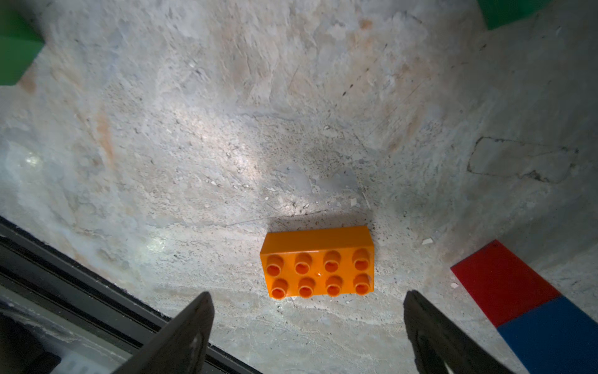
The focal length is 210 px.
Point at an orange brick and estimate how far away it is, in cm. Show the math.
Position in the image: (314, 261)
Edges: (262, 267), (373, 259)
Apparent span = sqrt((373 - 262)^2 + (267 - 259)^2) = 111 px
Actual span ≈ 6.2 cm
Depth = focal length * actual span / apparent span = 210 * 6.2 / 111 = 11.7 cm
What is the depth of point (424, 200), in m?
0.123
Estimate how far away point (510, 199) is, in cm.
12.1
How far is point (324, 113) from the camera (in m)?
0.108
